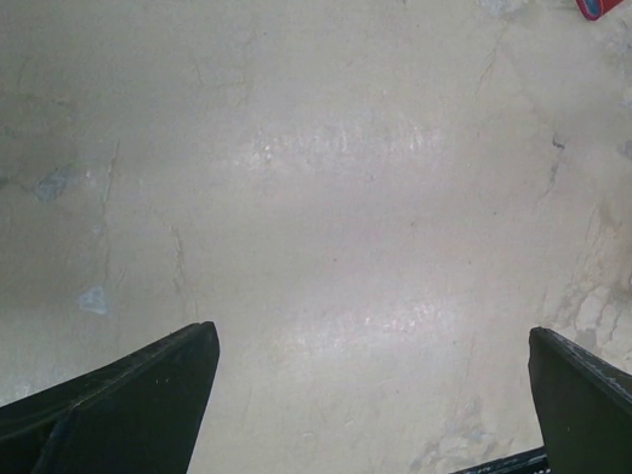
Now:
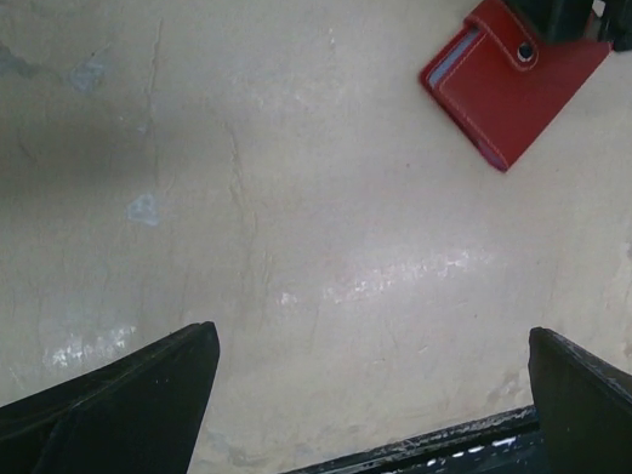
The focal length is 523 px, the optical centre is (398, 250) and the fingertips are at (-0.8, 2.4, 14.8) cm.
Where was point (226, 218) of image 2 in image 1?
[169, 307]
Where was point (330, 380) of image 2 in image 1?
[262, 452]
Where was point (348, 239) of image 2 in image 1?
[280, 324]
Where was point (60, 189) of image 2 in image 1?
[18, 283]
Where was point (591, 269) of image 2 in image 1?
[503, 348]
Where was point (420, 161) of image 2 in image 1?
[346, 256]
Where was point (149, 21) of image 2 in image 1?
[108, 141]
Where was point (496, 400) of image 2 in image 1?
[418, 469]
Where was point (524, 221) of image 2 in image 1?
[441, 306]
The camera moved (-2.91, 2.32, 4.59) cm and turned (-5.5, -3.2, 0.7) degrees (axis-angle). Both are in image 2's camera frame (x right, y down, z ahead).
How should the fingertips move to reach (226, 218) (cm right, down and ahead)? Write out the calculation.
In image 1: (169, 307)
Lens distortion: small
With the camera's turn undone = (169, 307) rotated by (5.5, 3.2, -0.7) degrees = (205, 258)
Disparity in y = 258 - 218 = 40 px
Pixels from centre = 258 - 250 = 8 px
Depth = (focal length · move down - pixels from centre · move ahead) / disparity = (523 · 2.32 - 8 · 4.59) / 40 = (1213.36 - 36.72) / 40 = 1176.64 / 40 = 29.4 cm
Right of the camera = (x - centre x) · depth / focal length = (226 - 398) · 29.4 / 523 = -9.7 cm
Down from the camera = (y - centre y) · depth / focal length = (218 - 250) · 29.4 / 523 = -1.8 cm
From the fingertips = (right, down, depth) - fingertips = (-9.7, -1.8, 29.4) - (-0.8, 2.4, 14.8) = (-8.9, -4.2, 14.6) cm
Between the fingers? no
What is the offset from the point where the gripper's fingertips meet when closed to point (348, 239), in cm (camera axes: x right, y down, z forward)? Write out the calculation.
In image 1: (280, 324)
Lens distortion: small
With the camera's turn undone = (280, 324) rotated by (5.5, 3.2, -0.7) degrees = (312, 274)
Disparity in x = 312 - 348 = -36 px
Pixels from centre = 312 - 398 = -86 px
Depth = (focal length · move right - pixels from centre · move ahead) / disparity = (523 · (-2.91) - (-86) · 4.59) / (-36) = (-1521.93 - (-394.74)) / (-36) = -1127.19 / (-36) = 31.3 cm
Right of the camera = (x - centre x) · depth / focal length = (348 - 398) · 31.3 / 523 = -3.0 cm
Down from the camera = (y - centre y) · depth / focal length = (239 - 250) · 31.3 / 523 = -0.7 cm
From the fingertips = (right, down, depth) - fingertips = (-3.0, -0.7, 31.3) - (-0.8, 2.4, 14.8) = (-2.2, -3.1, 16.5) cm
Between the fingers? no
